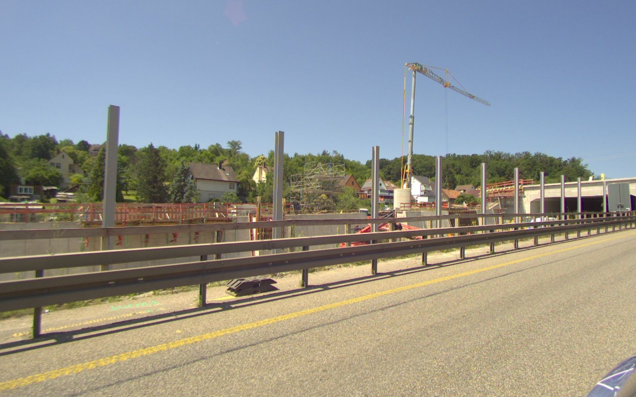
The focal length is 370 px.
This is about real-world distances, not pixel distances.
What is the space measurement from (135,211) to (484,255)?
2384 centimetres

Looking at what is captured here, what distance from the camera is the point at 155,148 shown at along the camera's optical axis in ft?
180

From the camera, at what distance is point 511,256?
36.0 ft

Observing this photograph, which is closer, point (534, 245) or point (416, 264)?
point (416, 264)

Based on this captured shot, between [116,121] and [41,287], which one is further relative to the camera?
[41,287]

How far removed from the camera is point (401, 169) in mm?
69395

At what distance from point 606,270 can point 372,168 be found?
8.73 m

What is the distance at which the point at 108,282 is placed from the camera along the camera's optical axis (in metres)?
26.4

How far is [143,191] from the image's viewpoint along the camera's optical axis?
5497 cm

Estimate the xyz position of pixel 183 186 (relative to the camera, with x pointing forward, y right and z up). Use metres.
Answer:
(60.16, -22.22, 1.92)

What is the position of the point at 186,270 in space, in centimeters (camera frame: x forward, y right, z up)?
(3018, -1090, -575)

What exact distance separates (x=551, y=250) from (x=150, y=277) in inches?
1047

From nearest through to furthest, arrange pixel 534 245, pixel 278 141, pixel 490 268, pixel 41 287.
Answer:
pixel 490 268 → pixel 278 141 → pixel 534 245 → pixel 41 287

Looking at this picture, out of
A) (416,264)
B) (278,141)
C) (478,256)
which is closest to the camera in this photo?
(416,264)

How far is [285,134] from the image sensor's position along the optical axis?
12.4m

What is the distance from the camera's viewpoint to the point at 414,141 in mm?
71756

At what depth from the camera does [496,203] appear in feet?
235

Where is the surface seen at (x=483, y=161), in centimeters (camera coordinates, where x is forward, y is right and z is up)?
(2223, 998, 215)

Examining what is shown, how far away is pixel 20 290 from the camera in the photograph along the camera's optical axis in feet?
76.2

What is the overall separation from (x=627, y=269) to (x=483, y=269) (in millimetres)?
3453

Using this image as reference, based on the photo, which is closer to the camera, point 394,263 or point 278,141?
point 394,263

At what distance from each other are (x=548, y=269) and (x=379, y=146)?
330 inches

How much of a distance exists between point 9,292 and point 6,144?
66.2 m
